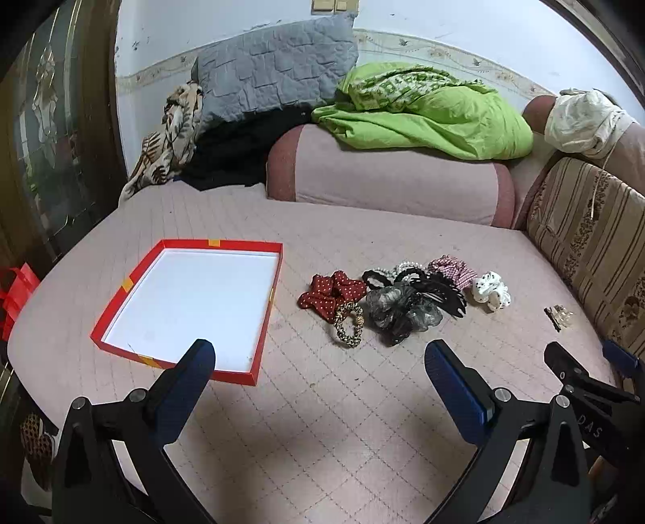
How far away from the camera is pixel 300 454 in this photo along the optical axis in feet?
0.634

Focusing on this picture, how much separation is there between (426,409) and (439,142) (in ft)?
2.130

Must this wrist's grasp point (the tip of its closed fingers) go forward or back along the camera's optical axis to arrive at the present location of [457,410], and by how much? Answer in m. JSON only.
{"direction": "back", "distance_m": 0.059}

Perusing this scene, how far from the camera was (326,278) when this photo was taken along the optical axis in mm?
372

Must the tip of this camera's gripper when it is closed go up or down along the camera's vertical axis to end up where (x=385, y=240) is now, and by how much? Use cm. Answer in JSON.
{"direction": "up", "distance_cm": 9.7}

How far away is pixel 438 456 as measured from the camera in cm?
18.5

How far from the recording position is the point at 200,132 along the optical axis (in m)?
0.689

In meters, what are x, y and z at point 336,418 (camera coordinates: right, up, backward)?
(0.016, -0.157, -0.228)

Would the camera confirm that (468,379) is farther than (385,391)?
No

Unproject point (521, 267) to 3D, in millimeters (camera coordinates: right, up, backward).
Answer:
(488, 4, -460)

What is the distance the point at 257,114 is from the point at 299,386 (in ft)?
2.558

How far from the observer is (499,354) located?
28.6 cm

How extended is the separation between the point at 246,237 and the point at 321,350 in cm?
30.7

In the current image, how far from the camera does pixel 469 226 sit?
0.615 metres

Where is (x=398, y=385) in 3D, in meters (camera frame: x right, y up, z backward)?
(0.093, -0.138, -0.262)

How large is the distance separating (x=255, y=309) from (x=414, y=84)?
2.330 feet

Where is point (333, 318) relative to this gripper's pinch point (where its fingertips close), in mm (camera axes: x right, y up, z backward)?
(17, -31, -202)

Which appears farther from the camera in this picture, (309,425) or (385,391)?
(385,391)

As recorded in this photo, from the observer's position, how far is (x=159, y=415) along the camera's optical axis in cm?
5.6

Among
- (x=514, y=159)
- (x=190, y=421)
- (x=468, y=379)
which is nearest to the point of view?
(x=468, y=379)

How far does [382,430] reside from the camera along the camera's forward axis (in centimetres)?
21.6

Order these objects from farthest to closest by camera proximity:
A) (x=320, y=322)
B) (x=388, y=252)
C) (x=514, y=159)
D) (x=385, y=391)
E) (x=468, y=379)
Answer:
(x=514, y=159), (x=388, y=252), (x=320, y=322), (x=385, y=391), (x=468, y=379)

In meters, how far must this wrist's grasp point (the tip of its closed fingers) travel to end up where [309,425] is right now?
0.155

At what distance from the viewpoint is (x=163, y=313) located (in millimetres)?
315

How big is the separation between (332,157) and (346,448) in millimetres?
648

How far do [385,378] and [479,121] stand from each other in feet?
2.323

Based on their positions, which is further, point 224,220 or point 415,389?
point 224,220
